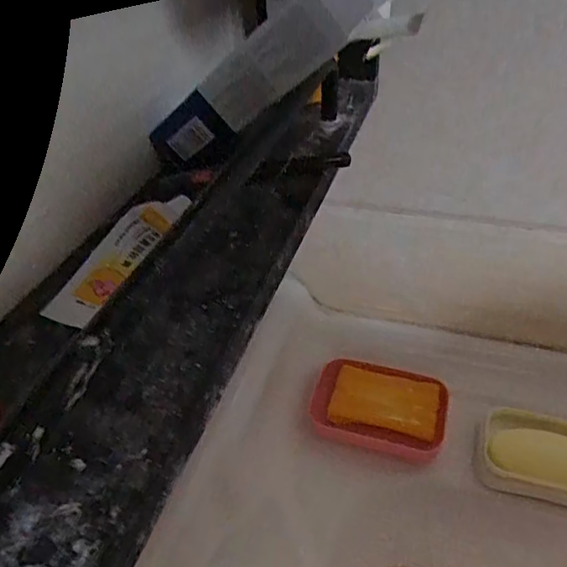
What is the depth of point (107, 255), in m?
0.229
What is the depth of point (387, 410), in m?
0.514
